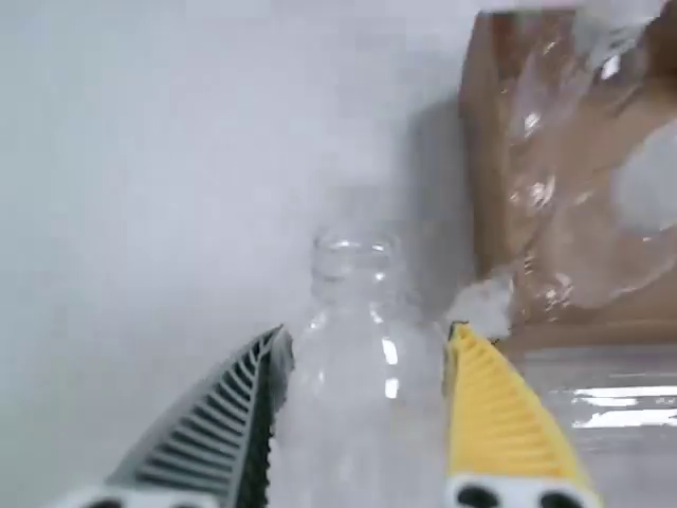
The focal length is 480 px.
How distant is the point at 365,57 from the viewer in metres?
0.291

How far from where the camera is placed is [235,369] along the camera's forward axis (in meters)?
0.109

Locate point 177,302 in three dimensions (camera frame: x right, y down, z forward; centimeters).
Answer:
(-8.2, 2.4, 24.2)

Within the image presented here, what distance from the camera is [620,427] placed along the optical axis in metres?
0.208

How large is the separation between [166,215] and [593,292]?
22.0 centimetres

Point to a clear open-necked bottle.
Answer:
[344,266]

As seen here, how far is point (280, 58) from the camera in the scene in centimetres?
29.5

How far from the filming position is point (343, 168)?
265 millimetres

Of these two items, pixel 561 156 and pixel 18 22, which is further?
pixel 18 22

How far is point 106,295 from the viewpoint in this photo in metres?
0.246

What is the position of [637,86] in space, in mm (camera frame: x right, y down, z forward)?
(167, -94, 268)

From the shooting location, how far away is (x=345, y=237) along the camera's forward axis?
9.79 inches

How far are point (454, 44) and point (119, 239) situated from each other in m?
0.225

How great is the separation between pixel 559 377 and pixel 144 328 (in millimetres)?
198

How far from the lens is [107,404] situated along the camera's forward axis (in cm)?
22.5

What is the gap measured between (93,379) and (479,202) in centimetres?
20.6

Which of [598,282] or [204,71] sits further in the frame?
[204,71]

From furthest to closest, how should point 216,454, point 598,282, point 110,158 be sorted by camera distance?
point 110,158 > point 598,282 > point 216,454
